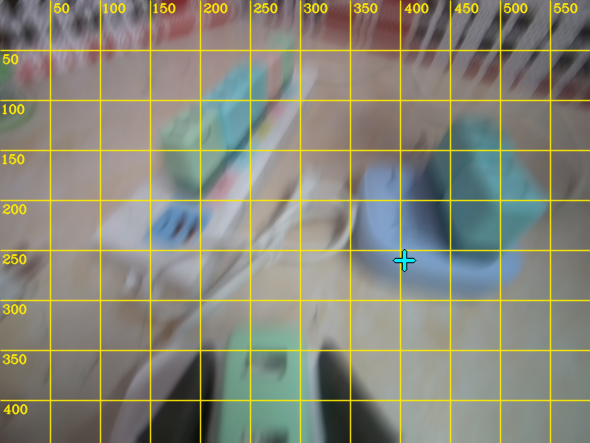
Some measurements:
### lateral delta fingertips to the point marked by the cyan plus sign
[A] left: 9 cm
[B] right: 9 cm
B

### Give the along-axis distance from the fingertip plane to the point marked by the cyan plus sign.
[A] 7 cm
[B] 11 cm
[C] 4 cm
A

